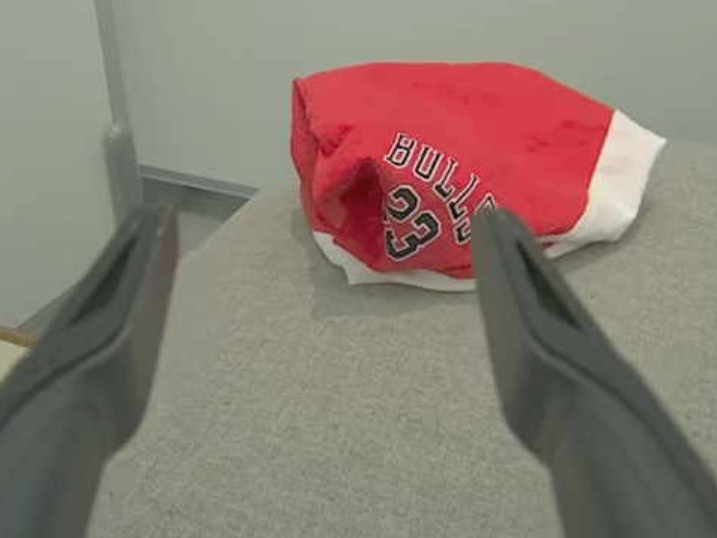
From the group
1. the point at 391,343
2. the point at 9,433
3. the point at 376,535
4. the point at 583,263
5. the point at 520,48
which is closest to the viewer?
the point at 9,433

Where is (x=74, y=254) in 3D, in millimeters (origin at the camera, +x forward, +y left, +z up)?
(818, 324, 16)

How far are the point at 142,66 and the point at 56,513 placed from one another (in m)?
1.033

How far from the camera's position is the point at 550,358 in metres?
0.082

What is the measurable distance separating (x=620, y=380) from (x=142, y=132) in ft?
3.530

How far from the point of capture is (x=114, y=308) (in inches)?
3.25

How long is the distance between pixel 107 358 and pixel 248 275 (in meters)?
0.318

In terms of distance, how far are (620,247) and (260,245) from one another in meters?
0.195

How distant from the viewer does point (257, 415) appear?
12.15 inches

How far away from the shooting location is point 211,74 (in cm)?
98.1

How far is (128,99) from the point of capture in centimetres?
105.0

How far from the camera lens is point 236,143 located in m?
1.024

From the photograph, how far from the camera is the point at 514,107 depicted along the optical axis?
16.66 inches

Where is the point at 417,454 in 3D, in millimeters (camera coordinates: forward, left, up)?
(292, -22, -71)

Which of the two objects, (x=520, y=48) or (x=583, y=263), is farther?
(x=520, y=48)

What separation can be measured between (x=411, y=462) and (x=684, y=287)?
17.3cm

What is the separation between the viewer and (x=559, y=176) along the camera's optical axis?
39.4 centimetres

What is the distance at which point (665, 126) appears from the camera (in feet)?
2.686

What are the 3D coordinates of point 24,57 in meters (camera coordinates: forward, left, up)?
(0.674, 0.325, 0.205)

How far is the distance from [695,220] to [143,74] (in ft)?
2.675

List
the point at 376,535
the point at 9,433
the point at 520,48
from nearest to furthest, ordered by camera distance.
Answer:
the point at 9,433 < the point at 376,535 < the point at 520,48

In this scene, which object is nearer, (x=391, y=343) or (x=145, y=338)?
(x=145, y=338)
